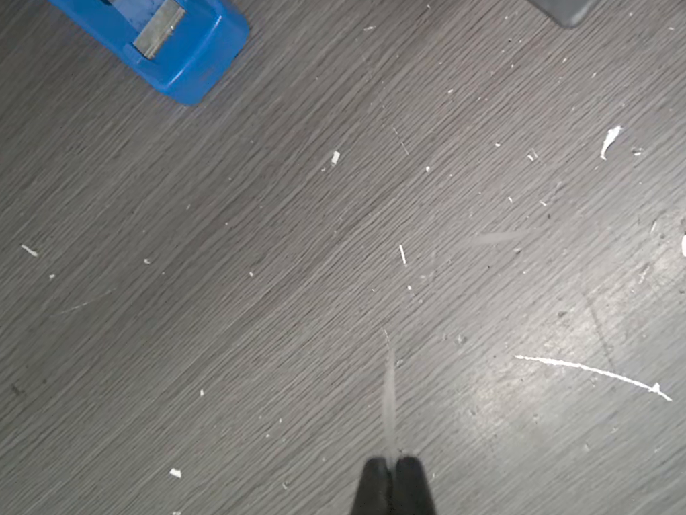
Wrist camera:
Camera-to-point (467,501) range?
9.3 inches
Roughly how far is point (613,396) from point (64,286) in the actual scene?
11.5 inches
Please compare point (64,286) and point (529,322) and say which is nearer to the camera.
point (529,322)
How far would I have to move to get from point (467,501) to point (342,505) in a straight line?
2.6 inches
Depth to point (613,396), please.
8.5 inches
Distance between point (497,392) and point (328,125) please
6.0 inches
Compute the depth of point (328,125) in camera coordinates.
8.9 inches
